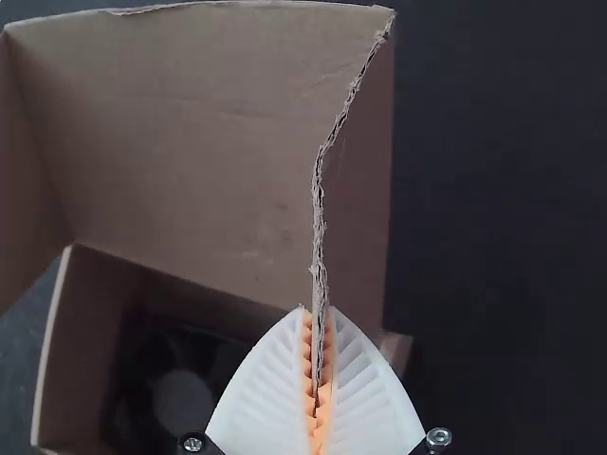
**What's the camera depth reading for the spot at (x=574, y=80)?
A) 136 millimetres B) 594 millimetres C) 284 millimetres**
C

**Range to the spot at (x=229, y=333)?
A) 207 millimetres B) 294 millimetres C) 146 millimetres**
B

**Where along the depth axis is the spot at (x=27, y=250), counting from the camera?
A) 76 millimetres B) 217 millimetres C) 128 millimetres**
B

